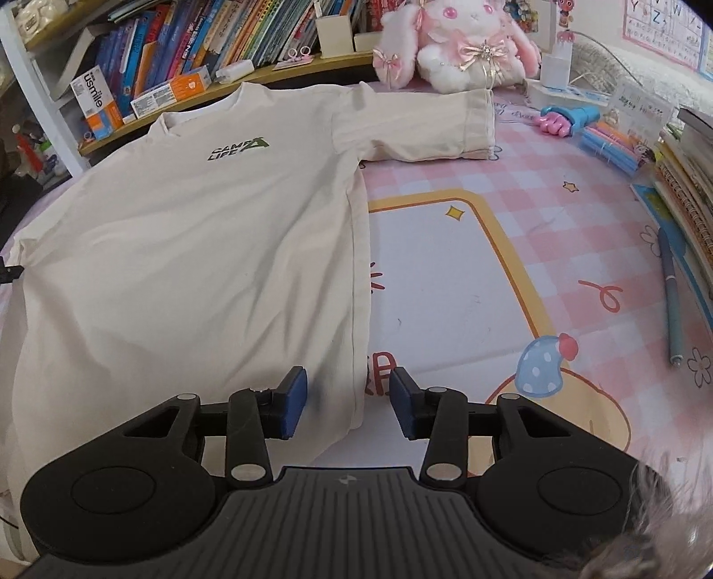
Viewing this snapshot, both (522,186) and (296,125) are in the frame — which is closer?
(522,186)

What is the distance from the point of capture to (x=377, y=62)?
0.385 metres

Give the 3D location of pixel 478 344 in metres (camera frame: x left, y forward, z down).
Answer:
(-0.073, 0.170, 0.026)

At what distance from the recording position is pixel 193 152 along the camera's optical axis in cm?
37.0

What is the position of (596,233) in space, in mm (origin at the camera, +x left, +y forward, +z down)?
(-196, 201, -49)

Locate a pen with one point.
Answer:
[672,298]

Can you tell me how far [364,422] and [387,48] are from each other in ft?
1.478

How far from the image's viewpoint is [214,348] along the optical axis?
0.618 ft

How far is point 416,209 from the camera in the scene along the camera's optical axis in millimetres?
239

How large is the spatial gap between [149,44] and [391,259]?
0.596m

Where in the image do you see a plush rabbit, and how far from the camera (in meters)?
(463, 40), 0.309 meters

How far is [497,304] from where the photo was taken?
0.183 meters

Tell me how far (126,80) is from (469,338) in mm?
700

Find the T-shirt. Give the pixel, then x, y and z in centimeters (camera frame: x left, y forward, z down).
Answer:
(200, 245), at (11.6, 25.0, -4.1)

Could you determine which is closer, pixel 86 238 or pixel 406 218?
pixel 406 218

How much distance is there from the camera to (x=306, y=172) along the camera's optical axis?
0.928 feet

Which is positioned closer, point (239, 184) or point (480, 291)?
point (480, 291)

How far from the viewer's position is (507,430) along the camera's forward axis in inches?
2.69

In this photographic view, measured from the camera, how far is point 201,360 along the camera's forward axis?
18.3 centimetres

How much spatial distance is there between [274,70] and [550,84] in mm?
412
